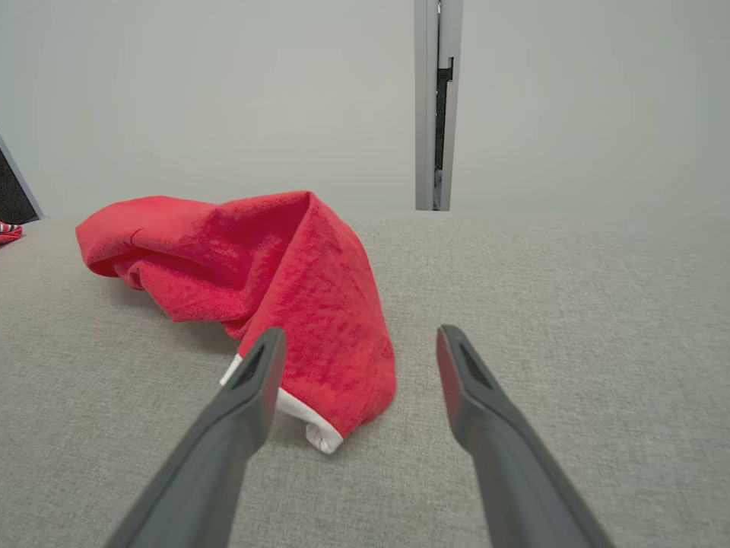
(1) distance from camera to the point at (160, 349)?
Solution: Around 24.6 centimetres.
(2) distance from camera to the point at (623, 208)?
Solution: Around 64.4 centimetres.
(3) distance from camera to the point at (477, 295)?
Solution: Around 27.7 centimetres.
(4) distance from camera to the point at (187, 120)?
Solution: Around 71.1 centimetres.
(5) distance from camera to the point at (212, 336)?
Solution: Around 25.3 centimetres.
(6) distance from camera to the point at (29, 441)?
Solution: Around 19.8 centimetres.
